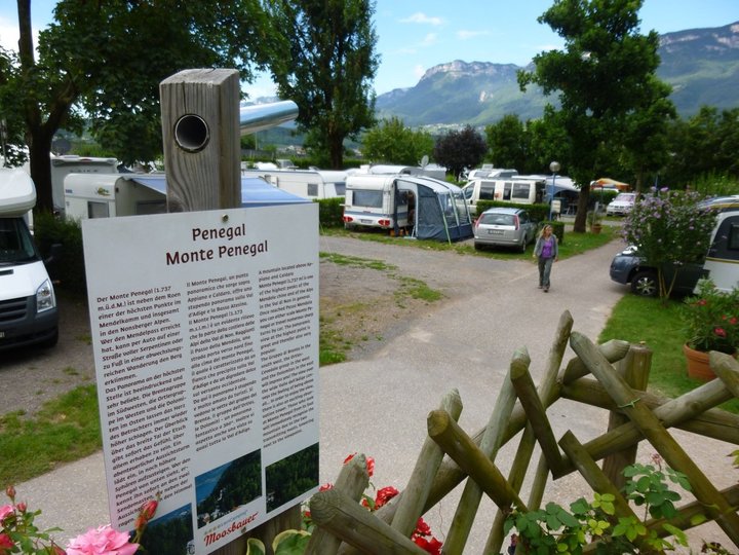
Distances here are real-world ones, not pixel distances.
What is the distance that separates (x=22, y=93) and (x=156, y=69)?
7.97ft

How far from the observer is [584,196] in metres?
23.5

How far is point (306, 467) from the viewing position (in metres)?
1.88

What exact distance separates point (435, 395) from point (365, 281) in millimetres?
7097

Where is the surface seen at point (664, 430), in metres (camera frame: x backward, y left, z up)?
(-2.35, -1.35, -0.70)

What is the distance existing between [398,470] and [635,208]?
30.1ft

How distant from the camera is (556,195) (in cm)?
3581

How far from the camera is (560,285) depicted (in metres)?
13.5

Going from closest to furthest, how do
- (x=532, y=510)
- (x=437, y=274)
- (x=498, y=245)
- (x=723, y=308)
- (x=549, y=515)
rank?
(x=549, y=515) → (x=532, y=510) → (x=723, y=308) → (x=437, y=274) → (x=498, y=245)

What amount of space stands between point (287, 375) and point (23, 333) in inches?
258

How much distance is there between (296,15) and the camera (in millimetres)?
32000

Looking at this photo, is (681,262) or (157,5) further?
(681,262)

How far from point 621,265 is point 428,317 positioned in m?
6.01

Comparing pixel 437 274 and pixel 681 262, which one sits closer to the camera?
pixel 681 262

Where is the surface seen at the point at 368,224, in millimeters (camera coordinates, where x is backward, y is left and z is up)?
(-21922, 22, 2255)

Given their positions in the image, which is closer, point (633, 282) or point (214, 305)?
point (214, 305)

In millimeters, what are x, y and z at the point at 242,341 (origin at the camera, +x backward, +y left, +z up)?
(-1559, 384, -195)

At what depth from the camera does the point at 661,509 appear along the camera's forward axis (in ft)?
6.92

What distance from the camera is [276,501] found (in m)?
1.79

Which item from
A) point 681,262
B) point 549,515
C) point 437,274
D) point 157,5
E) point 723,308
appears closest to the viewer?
point 549,515

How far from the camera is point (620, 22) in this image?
1959 centimetres

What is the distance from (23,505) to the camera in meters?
1.54

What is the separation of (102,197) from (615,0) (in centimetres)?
1914
